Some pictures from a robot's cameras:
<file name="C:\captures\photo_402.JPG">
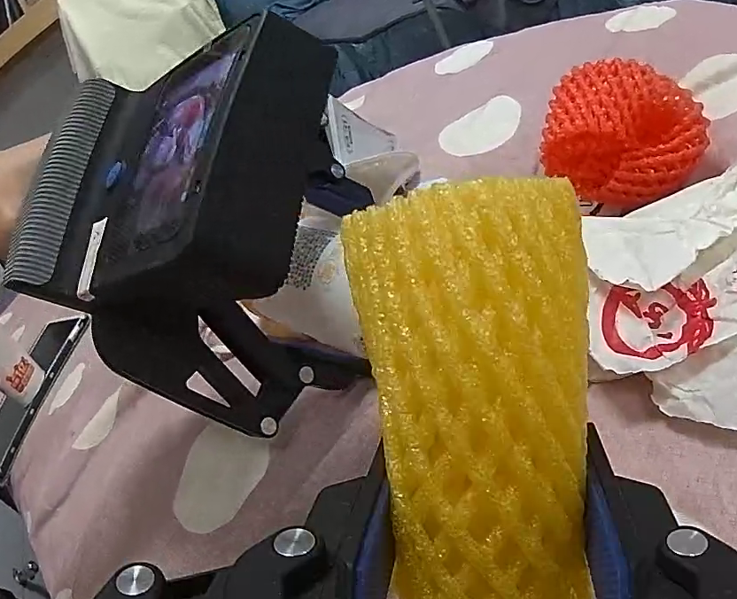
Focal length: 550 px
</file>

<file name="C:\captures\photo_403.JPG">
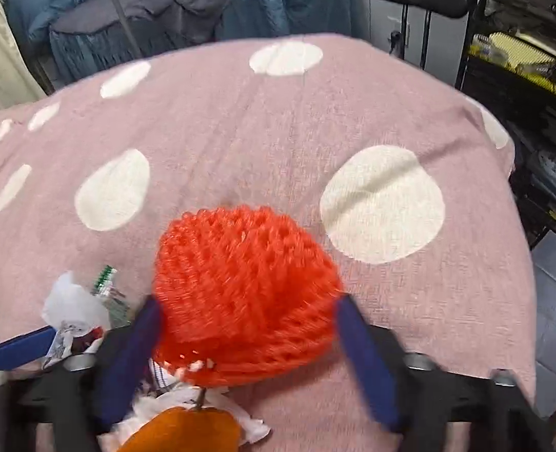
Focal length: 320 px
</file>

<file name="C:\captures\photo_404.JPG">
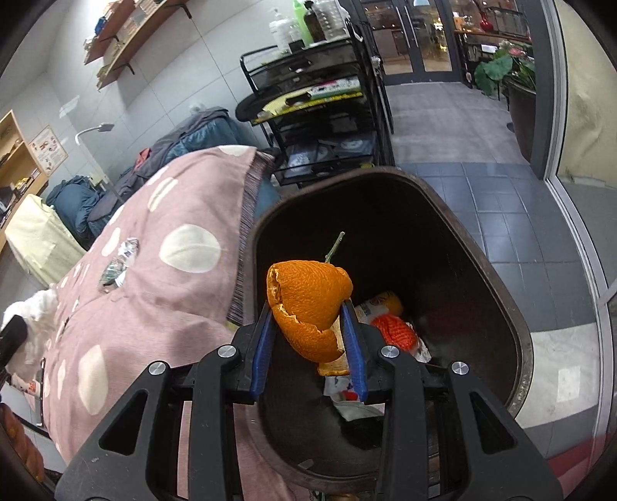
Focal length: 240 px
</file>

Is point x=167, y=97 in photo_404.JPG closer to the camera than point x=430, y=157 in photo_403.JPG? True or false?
False.
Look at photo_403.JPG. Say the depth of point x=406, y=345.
12.4 centimetres.
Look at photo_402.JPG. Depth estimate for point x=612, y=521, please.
7.6 centimetres.
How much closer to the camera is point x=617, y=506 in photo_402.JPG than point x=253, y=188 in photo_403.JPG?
11.1 centimetres.
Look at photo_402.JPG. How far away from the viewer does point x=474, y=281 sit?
8.9 centimetres.
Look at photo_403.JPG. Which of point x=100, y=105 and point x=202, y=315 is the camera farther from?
Point x=100, y=105.
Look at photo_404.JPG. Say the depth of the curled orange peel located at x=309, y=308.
10.3 centimetres.
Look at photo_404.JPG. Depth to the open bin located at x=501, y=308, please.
12.8 centimetres.
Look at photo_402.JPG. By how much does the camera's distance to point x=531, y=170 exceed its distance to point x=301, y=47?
21.7 centimetres.
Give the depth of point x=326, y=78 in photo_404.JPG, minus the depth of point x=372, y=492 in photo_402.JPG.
47.6 centimetres.
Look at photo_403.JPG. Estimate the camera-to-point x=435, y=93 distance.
21.1 centimetres.
